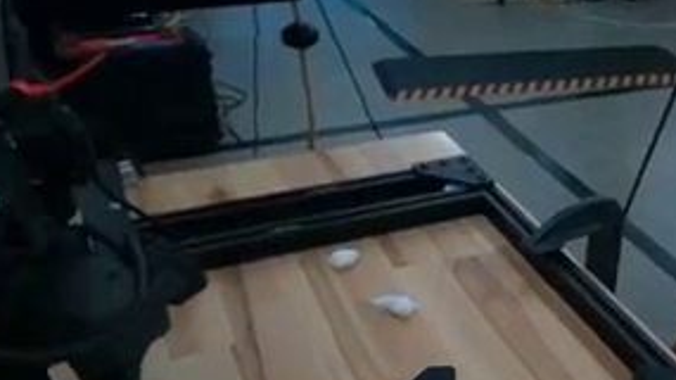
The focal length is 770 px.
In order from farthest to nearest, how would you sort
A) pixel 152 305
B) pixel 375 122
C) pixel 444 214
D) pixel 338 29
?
pixel 338 29
pixel 375 122
pixel 444 214
pixel 152 305

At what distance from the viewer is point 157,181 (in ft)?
2.582

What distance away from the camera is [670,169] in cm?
254.4

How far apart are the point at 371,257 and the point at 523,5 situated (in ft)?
12.612

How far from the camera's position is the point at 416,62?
3456mm

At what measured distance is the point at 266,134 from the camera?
2830 mm

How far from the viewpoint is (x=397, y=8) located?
13.721ft

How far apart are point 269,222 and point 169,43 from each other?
194.9cm

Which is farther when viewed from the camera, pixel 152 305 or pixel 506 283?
pixel 506 283

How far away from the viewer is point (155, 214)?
71.3 cm

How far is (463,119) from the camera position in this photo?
9.697ft

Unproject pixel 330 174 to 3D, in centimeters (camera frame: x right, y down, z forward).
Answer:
(-0.4, -1.4, 78.4)

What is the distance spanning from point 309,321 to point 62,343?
227 millimetres

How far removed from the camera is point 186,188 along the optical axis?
76.9 centimetres

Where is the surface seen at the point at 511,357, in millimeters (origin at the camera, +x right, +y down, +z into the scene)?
(125, 121, 538)

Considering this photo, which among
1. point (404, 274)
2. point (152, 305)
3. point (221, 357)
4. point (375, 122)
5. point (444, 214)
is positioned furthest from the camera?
point (375, 122)

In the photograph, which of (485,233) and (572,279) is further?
(485,233)

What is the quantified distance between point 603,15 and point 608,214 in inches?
148.81

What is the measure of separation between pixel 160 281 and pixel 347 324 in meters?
0.162

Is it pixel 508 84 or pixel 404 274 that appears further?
pixel 508 84

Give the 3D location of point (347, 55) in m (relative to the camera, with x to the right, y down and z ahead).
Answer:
(0.059, -0.592, 3.553)

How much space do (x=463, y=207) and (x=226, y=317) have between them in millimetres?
244

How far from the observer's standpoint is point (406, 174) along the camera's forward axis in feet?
2.501
